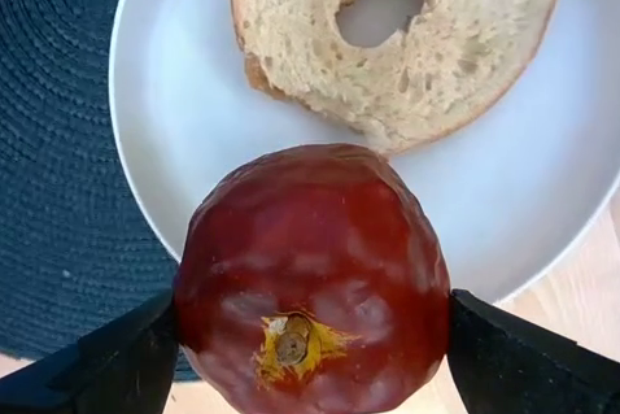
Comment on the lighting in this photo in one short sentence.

The scene is lit well enough to see clearly, with soft reflections on the glossy red surface.

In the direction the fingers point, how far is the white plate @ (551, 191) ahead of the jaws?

About 2.4 inches

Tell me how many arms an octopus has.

An octopus has eight arms.

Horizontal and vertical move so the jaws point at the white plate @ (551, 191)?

3.9 inches right / 0.6 inches up

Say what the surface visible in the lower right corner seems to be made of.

Light-coloured wood

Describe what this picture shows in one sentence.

A gripper holds a shiny, dark red, apple-like object above a white plate with half a bagel on it, next to a dark blue woven mat.

